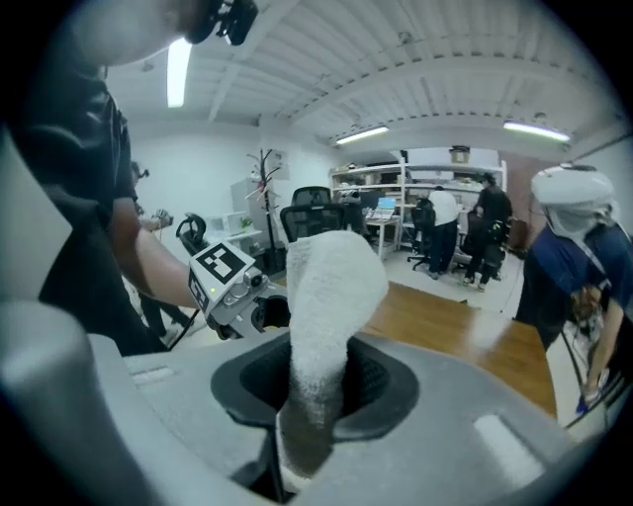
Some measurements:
Question: Estimate how far from the lens the spot at [412, 135] is. Measure in m. Leave out the unit.
Answer: 2.6

Question: Which one is closer up, the spot at [306, 142] or the spot at [249, 229]?
Answer: spot at [249, 229]

Question: What distance separates the spot at [412, 298] from the camera, in m? Leave out the unit.
Answer: 0.5

Question: When you look at this photo, can you tell me which of the two, the spot at [394, 128] or the spot at [235, 194], is positioned farther away from the camera that took it?
Answer: spot at [394, 128]

Question: From this vantage point, how far off is the spot at [230, 240], in m? Leave out the unit.
Answer: 1.5

Question: How far off is the spot at [249, 229] from the spot at [235, 194], in m? Leave out the unit.
Answer: 0.9

